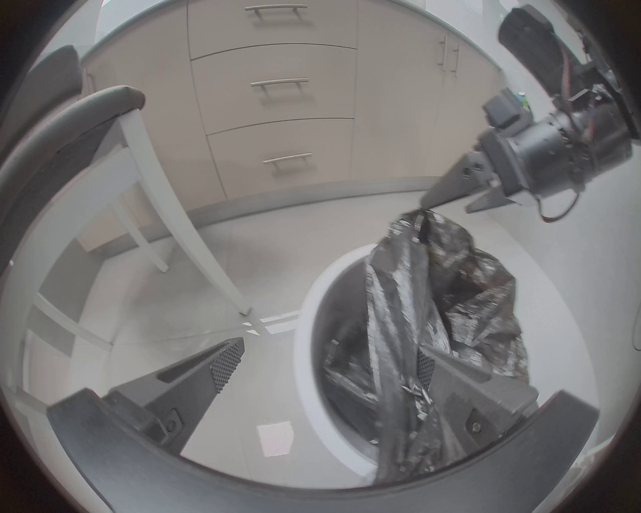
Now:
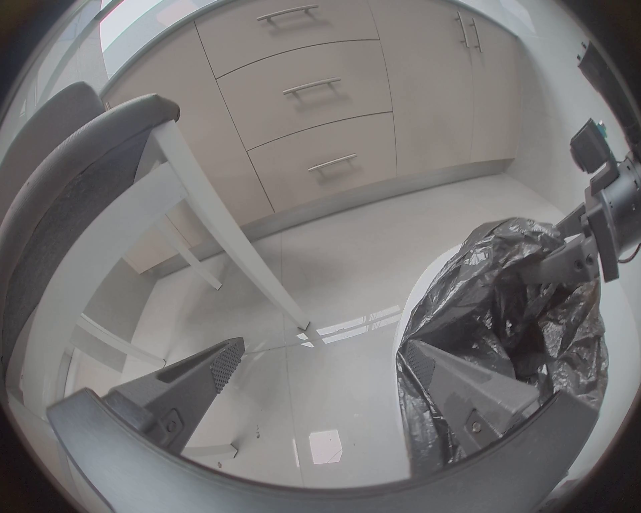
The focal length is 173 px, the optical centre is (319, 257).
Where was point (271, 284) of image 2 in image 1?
[212, 267]
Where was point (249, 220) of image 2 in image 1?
[201, 204]
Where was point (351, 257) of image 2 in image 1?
[295, 250]
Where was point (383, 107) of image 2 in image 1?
[346, 113]
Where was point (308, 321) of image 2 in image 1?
[249, 308]
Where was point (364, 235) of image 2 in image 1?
[310, 230]
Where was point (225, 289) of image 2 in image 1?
[171, 273]
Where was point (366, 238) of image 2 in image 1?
[312, 233]
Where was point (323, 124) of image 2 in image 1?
[285, 120]
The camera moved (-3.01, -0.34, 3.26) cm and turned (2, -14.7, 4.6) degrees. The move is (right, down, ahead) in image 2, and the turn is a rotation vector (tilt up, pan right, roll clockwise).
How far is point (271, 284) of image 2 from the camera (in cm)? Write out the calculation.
Same point in image 1: (212, 267)
Lens distortion: too large to triangulate
Estimated depth ≈ 26.6 cm
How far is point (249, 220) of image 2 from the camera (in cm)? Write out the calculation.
Same point in image 1: (201, 204)
Lens distortion: too large to triangulate
Estimated depth ≈ 58.4 cm
